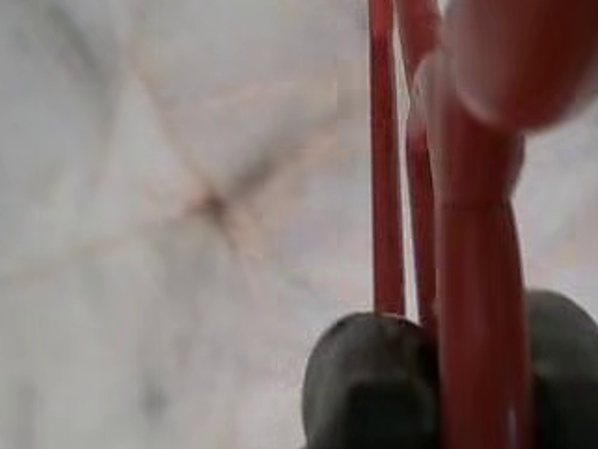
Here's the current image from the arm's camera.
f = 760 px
Prompt: Looking at this photo, what's the depth of pixel (271, 231)?
Response: 0.71 meters.

Prompt: So which is further, pixel (203, 198) or pixel (554, 30)?
Response: Pixel (203, 198).

Prompt: Can you tell how far pixel (94, 84) is from the camera?
Response: 0.77 meters.

Prompt: Is pixel (105, 107) less than 1 meter from the camera?
Response: Yes.

Prompt: Need depth of pixel (0, 427) from the camera.
Response: 0.89 meters.

